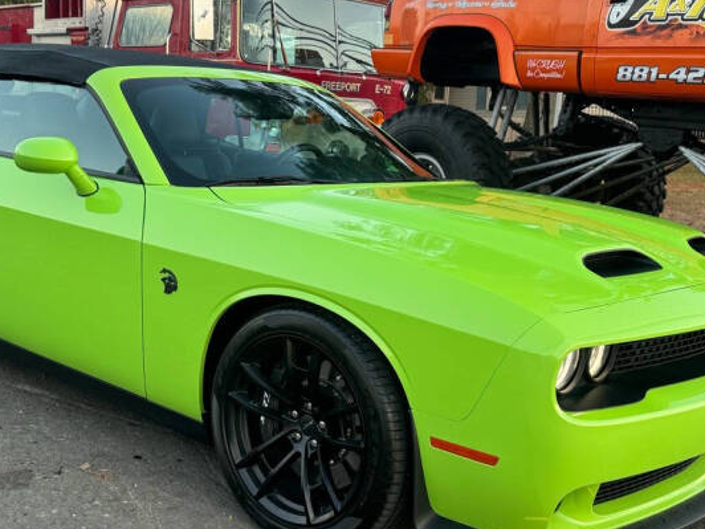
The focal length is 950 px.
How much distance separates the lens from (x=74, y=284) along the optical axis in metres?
3.50

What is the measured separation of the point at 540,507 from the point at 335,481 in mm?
768

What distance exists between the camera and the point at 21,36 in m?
13.7

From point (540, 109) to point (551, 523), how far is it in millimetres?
5461

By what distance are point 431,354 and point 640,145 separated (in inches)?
167

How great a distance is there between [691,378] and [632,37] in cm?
358

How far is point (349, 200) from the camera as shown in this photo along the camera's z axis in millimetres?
3305

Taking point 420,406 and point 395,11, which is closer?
point 420,406

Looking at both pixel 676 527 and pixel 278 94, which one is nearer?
pixel 676 527

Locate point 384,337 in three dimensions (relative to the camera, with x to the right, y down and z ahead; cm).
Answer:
(9, 20, 265)

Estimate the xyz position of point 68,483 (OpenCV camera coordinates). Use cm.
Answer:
(-102, 79, 335)

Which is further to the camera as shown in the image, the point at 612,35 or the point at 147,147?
the point at 612,35

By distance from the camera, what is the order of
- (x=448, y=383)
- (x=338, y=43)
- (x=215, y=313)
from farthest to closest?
(x=338, y=43) > (x=215, y=313) > (x=448, y=383)

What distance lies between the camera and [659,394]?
8.66 feet

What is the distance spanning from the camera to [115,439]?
3779 mm

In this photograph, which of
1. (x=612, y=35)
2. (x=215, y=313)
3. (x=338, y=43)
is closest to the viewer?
(x=215, y=313)

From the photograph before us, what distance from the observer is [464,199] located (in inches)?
144

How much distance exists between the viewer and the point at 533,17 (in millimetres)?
6254

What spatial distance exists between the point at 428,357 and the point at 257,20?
8717 mm

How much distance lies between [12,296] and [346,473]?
1.65 m

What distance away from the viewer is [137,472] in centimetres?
349

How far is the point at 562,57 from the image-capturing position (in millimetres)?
6143

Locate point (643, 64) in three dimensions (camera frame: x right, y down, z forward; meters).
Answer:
(1.73, -1.19, 5.82)
